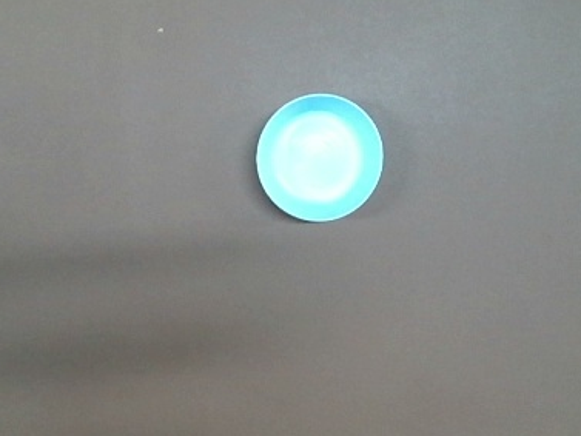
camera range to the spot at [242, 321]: 63.6 cm
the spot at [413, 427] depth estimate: 65.3 cm
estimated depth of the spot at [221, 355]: 63.9 cm
